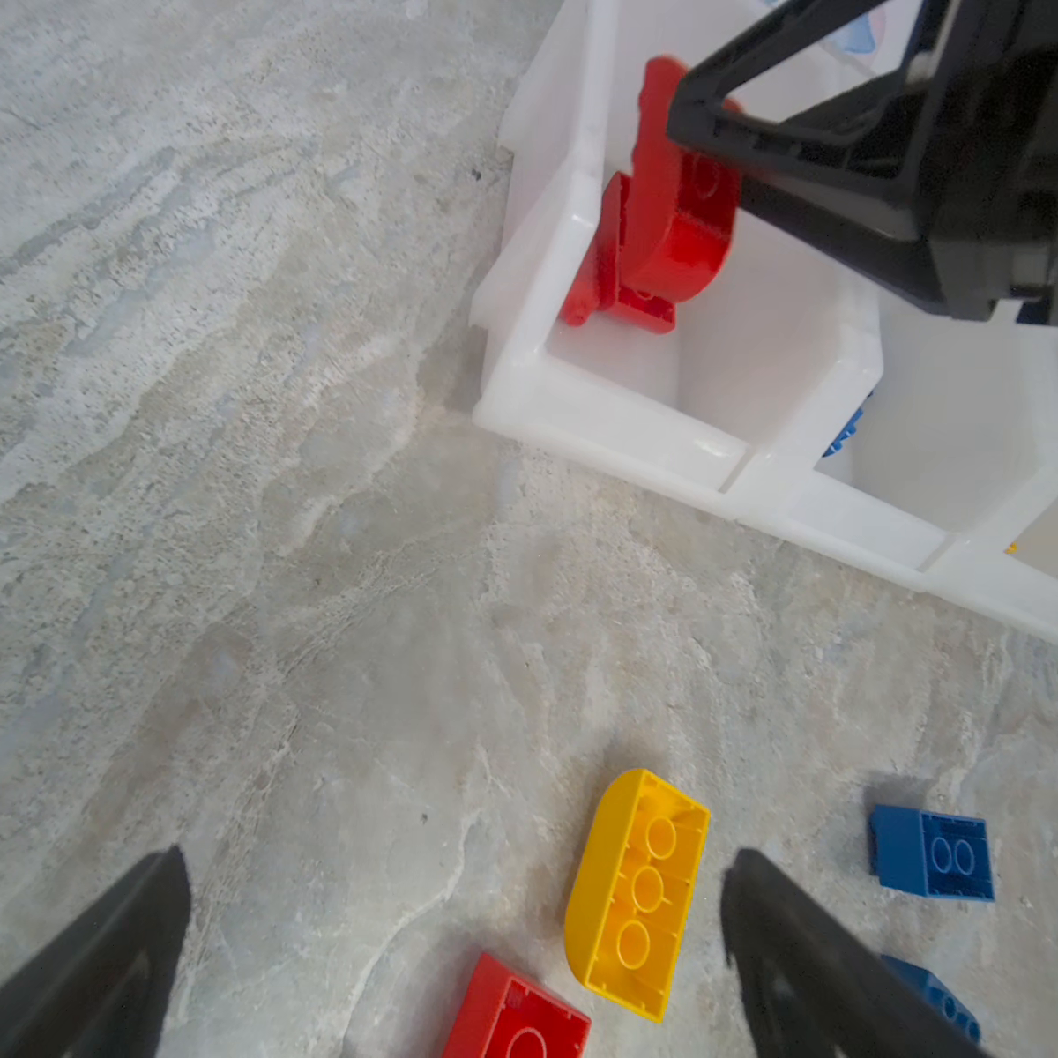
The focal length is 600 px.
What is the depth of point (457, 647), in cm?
21.2
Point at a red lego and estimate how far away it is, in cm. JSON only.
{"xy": [510, 1023], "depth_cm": 17.1}
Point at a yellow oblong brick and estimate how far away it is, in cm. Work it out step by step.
Location: (635, 887)
Edges: (576, 878), (689, 905)
Size in the image = sqrt((689 - 576)**2 + (905 - 878)**2) = 116 px
Physical size ~ 4.0 cm
Distance from the camera = focal length * physical size / size in the image = 600 * 4.0 / 116 = 20.7 cm
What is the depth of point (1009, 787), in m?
0.321
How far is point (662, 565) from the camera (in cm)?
25.8
